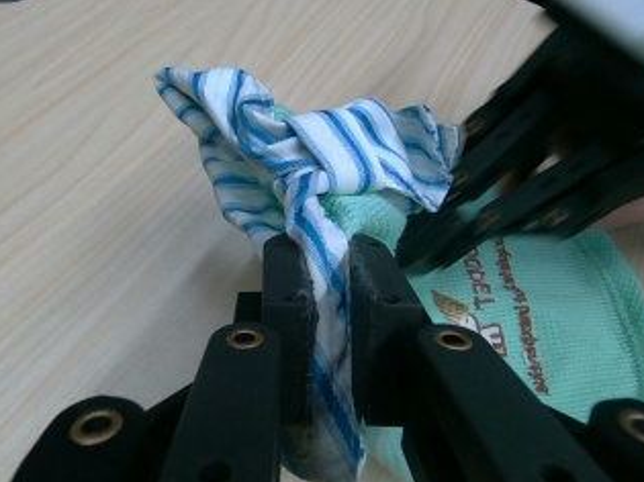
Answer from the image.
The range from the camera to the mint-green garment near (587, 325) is 0.225 meters.
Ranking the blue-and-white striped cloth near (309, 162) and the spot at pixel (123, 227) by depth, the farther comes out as the spot at pixel (123, 227).
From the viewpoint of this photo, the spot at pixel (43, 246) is 0.199 meters away.
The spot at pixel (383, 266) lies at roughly 0.091 meters from the camera.
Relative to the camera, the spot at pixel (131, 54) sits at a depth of 0.273 meters.
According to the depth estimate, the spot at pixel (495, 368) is 0.066 meters from the camera.
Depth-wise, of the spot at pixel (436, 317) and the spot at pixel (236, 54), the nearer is the spot at pixel (436, 317).
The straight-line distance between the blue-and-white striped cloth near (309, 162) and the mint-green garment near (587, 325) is 0.186 meters.
